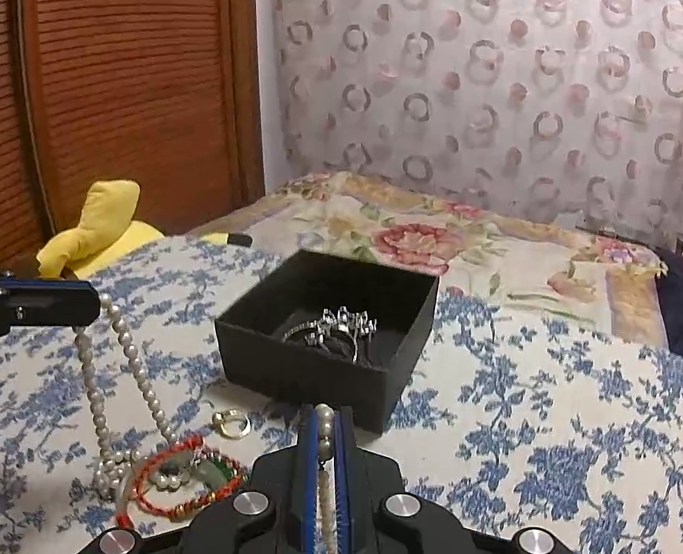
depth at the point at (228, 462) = 0.8ft
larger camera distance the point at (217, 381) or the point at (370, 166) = The point at (370, 166)
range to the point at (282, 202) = 4.6ft
